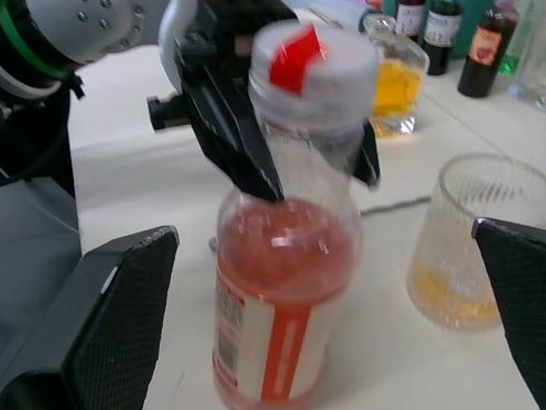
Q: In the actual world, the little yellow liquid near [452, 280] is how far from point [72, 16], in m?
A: About 0.261 m.
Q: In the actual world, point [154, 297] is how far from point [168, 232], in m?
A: About 0.016 m.
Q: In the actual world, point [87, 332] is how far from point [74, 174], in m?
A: About 0.360 m.
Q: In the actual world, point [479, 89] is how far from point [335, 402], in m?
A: About 0.411 m.
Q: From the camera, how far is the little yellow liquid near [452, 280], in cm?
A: About 25.6 cm.
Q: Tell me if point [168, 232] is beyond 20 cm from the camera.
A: No.
